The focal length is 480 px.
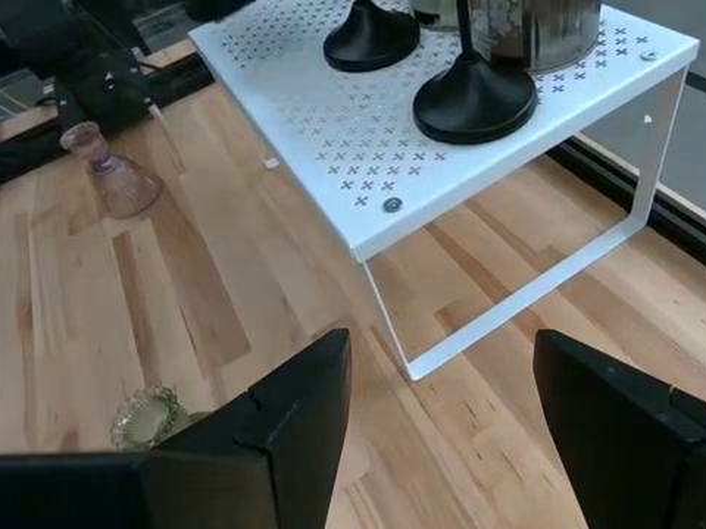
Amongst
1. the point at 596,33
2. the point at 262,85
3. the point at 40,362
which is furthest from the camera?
the point at 40,362

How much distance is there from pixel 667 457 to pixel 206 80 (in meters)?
0.75

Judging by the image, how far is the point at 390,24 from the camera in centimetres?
31.4

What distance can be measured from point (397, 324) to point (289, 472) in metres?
0.31

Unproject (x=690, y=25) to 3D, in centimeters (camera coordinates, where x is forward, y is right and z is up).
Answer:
(188.3, 145.2, 103.3)

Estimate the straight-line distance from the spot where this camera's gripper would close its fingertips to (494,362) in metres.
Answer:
0.24

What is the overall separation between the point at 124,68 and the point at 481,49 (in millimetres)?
588

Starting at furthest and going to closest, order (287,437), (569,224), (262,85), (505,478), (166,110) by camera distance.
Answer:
(166,110) → (569,224) → (262,85) → (505,478) → (287,437)

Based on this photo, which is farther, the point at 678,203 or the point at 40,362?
the point at 40,362

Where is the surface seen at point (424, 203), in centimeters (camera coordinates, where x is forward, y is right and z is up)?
(22.8, 3.5, 2.9)

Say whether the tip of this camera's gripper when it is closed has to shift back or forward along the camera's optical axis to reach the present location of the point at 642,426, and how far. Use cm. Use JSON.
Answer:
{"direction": "back", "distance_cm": 4.5}

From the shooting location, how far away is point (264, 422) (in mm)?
65

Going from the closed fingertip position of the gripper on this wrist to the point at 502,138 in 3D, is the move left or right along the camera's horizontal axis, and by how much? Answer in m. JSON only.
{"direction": "right", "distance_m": 0.055}

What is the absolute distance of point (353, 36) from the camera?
1.042 ft

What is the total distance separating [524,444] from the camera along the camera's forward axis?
11.47 inches

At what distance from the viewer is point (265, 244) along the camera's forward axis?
1.549ft

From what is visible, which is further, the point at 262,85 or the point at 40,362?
the point at 40,362

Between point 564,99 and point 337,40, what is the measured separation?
160mm

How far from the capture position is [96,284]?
1.655ft

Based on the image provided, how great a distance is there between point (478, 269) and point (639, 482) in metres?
0.33

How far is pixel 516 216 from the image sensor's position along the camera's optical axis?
1.325ft

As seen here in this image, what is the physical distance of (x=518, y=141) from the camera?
0.773ft

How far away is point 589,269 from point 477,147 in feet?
0.57

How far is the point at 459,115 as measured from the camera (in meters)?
0.24

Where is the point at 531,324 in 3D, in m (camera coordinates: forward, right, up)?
(0.339, 0.133, -0.044)

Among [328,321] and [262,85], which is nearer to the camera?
[262,85]

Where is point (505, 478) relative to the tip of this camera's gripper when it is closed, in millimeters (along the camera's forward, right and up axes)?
(176, 71, -113)
